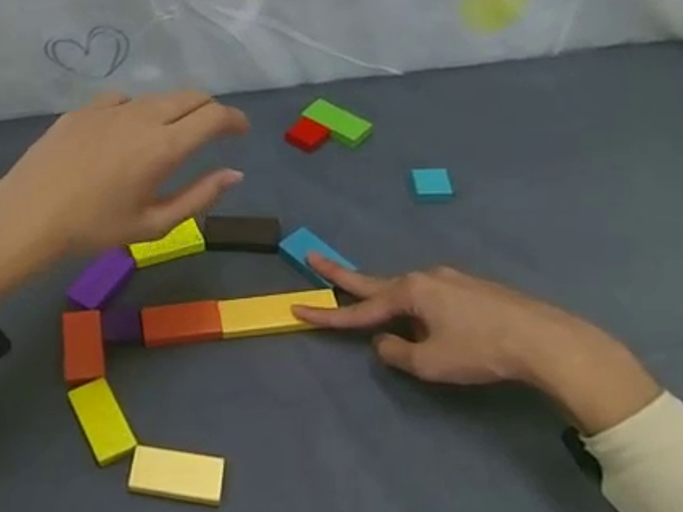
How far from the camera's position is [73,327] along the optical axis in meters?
0.57

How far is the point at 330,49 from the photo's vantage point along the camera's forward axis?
744mm

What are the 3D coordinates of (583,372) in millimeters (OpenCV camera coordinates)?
(128, 68, 497)

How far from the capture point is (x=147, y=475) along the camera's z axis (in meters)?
0.52

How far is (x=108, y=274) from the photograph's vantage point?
1.977 feet

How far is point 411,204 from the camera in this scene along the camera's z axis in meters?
0.68

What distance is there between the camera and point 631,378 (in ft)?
1.65

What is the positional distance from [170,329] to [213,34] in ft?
0.97

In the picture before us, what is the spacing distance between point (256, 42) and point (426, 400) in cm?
36.9

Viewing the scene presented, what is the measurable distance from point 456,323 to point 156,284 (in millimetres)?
226

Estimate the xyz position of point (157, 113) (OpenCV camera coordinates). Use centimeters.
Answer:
(-10.4, -9.0, 42.8)

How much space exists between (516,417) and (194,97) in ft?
1.06

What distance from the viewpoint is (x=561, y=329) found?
51.0 centimetres

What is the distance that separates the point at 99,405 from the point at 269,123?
1.109ft

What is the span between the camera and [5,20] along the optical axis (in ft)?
1.93

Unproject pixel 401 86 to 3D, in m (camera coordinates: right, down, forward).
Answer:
(0.061, -0.189, 0.798)

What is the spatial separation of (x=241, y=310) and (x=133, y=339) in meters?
0.09

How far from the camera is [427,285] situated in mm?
558
